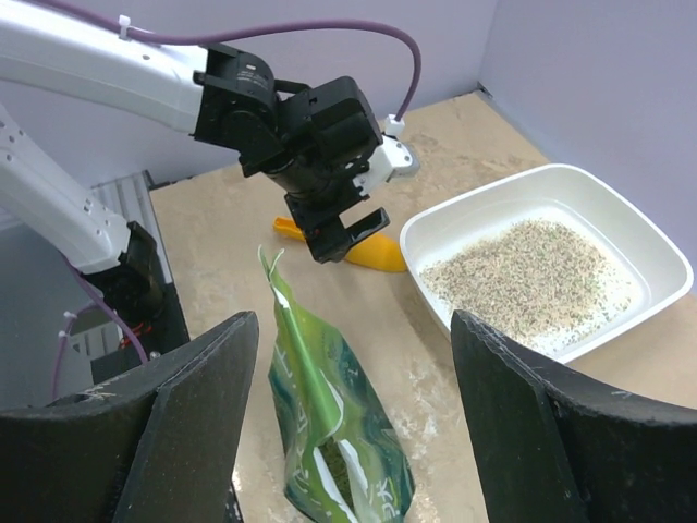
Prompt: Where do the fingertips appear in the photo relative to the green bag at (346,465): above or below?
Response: Above

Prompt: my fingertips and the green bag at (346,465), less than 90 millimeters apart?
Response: Nope

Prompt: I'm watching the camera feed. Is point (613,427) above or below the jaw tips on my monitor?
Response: Below

